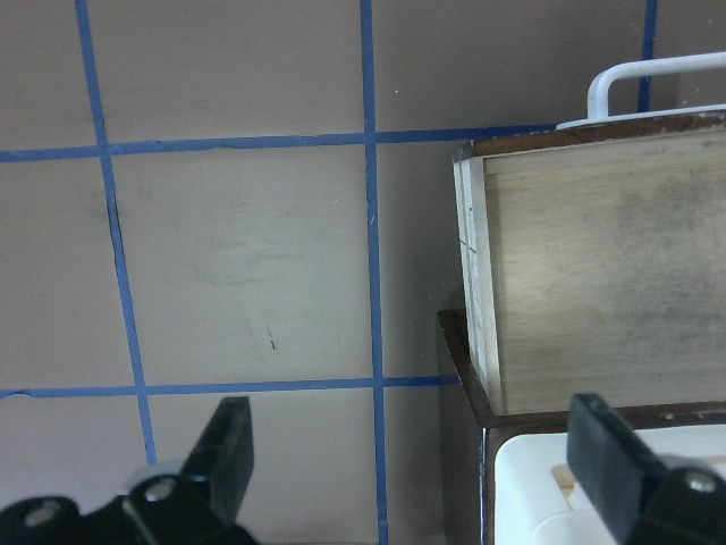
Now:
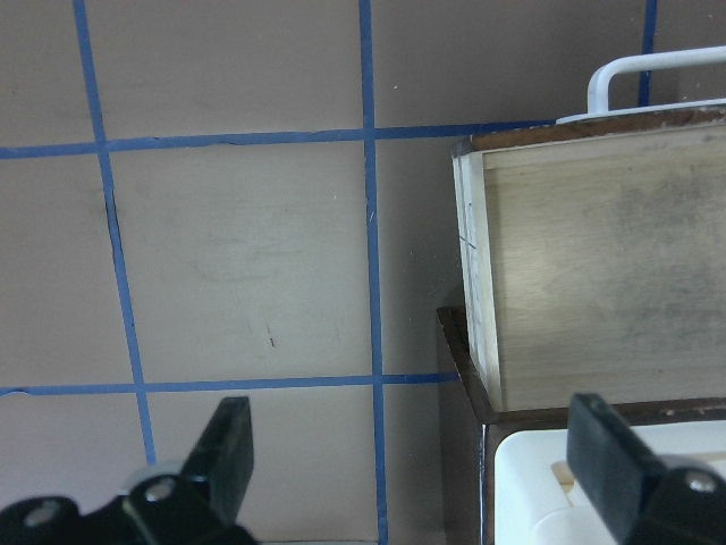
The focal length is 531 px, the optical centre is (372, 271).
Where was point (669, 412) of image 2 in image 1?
[669, 416]
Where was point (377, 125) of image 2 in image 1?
[378, 129]
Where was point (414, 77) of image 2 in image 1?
[415, 82]
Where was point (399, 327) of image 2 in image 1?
[400, 330]
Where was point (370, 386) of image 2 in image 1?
[370, 389]
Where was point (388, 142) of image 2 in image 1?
[389, 146]
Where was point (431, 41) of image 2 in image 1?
[432, 46]
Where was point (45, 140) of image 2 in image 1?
[48, 143]
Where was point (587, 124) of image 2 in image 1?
[586, 129]
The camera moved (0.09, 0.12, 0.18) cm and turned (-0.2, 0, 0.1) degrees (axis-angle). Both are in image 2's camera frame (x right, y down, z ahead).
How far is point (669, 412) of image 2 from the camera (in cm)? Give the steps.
In image 1: (669, 416)
Lens distortion: small
With the camera's turn undone = (669, 416) rotated by (0.2, 0, -0.1) degrees = (669, 413)
Parallax in y = 413 - 412 = 1 px, too small to triangulate
Estimated depth ≈ 29.6 cm
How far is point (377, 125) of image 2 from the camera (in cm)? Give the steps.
In image 1: (378, 129)
Lens distortion: small
With the camera's turn undone = (378, 129) rotated by (0.2, 0, -0.1) degrees = (378, 127)
Parallax in y = 127 - 125 = 2 px, too small to triangulate
Estimated depth ≈ 46.8 cm
